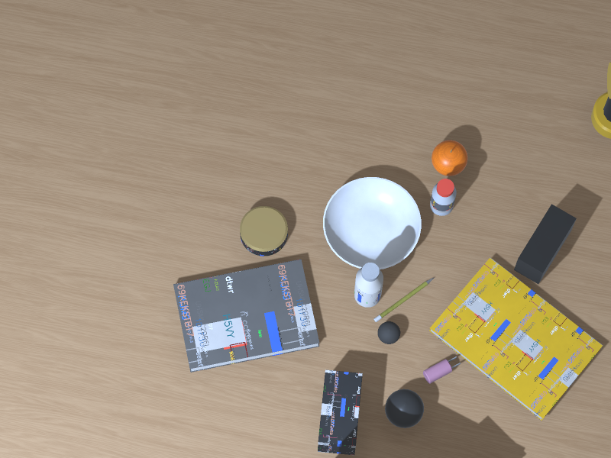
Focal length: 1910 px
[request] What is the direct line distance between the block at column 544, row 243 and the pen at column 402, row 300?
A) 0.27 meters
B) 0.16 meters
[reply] A)
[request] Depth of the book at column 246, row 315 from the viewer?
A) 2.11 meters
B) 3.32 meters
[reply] B)
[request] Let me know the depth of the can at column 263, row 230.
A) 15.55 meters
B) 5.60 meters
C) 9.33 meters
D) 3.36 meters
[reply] D)
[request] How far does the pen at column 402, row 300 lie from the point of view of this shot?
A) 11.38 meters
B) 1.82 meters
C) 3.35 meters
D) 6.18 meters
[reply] C)
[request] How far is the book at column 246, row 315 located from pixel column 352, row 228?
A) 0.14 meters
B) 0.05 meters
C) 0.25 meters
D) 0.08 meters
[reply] C)
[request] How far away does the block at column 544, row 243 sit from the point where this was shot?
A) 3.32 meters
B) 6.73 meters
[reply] A)
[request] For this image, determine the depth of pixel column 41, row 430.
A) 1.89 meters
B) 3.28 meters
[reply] B)
